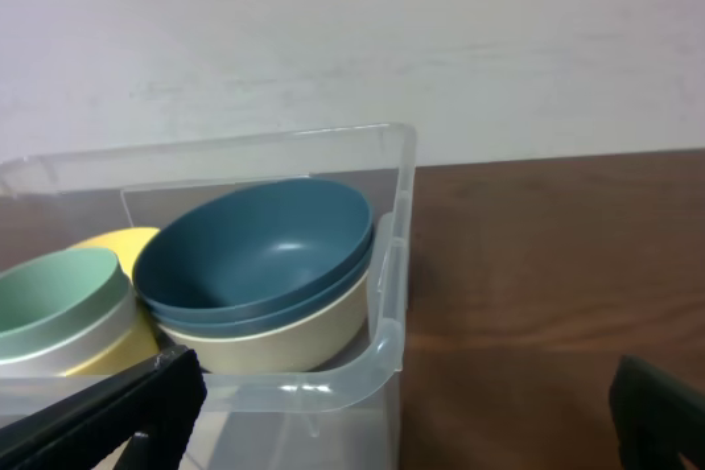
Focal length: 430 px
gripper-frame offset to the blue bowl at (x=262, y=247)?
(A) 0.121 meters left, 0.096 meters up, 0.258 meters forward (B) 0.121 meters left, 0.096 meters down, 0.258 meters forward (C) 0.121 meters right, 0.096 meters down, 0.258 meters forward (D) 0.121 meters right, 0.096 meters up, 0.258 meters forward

B

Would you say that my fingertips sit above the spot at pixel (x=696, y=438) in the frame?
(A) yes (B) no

A

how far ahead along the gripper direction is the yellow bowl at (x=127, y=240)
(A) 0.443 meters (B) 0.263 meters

B

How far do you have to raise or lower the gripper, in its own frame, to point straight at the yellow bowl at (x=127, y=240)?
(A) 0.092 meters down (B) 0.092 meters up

A

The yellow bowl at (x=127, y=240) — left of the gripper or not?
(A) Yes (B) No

A

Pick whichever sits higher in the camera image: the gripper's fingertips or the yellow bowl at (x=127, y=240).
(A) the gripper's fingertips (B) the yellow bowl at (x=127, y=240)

B

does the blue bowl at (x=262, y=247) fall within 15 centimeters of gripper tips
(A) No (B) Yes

A

